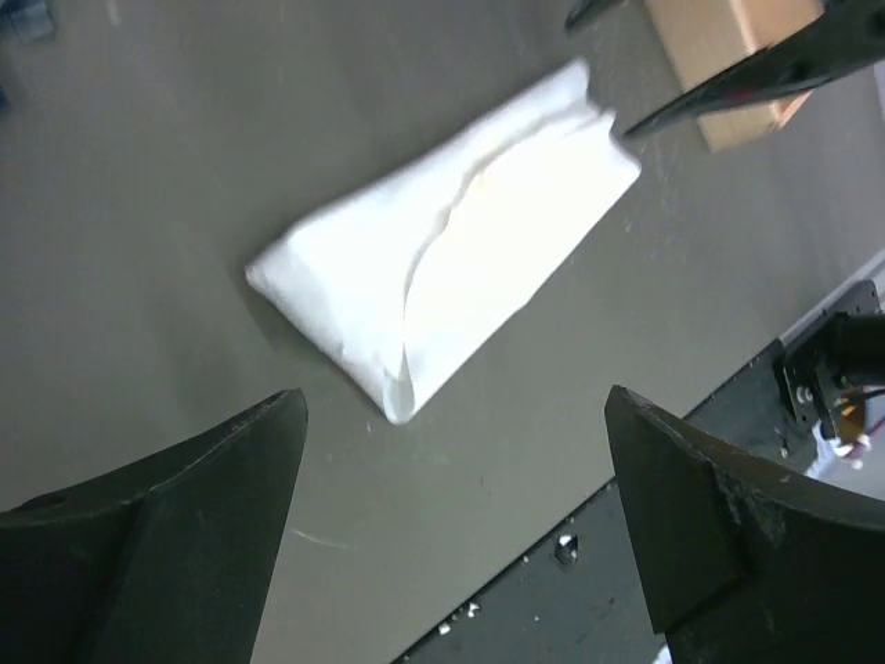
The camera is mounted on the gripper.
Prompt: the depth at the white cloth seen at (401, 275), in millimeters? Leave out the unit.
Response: 248

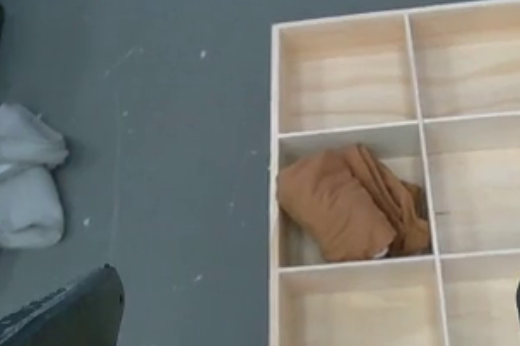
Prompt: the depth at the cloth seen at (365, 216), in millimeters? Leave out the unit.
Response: 457

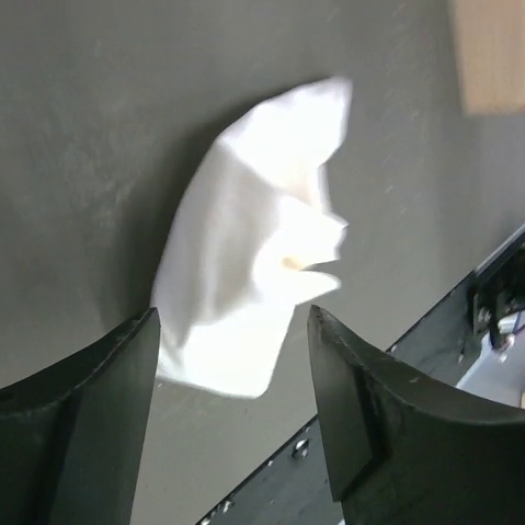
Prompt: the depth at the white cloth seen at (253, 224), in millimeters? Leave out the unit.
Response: 166

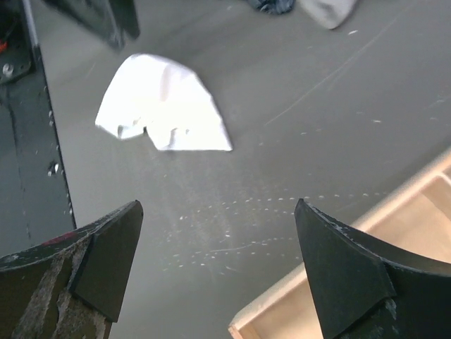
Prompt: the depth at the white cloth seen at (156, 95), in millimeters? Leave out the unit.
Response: 331

